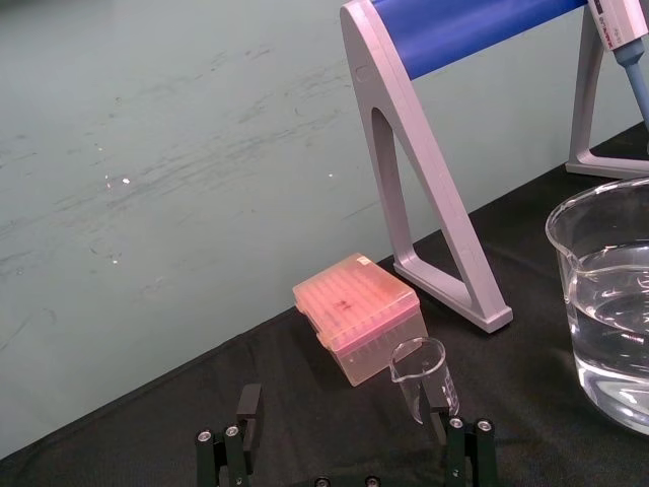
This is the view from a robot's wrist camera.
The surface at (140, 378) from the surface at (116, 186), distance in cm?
34.4
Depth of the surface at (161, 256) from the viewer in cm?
64.6
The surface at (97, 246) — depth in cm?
60.8
